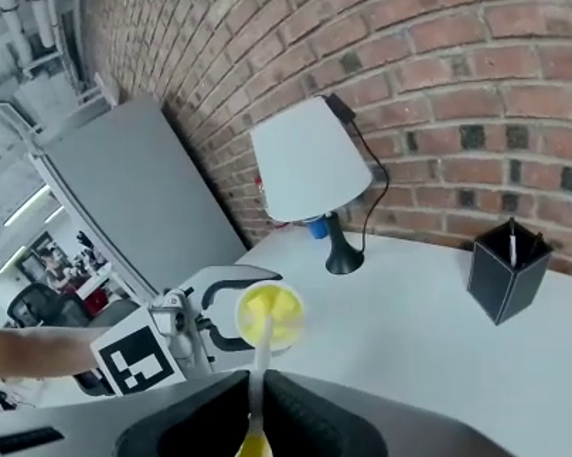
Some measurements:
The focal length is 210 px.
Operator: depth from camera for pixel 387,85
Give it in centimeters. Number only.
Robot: 35.3
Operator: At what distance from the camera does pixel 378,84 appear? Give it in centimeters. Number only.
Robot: 36.2
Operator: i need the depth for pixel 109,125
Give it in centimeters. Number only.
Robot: 66.3
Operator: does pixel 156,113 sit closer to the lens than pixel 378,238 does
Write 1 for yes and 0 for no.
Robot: 0
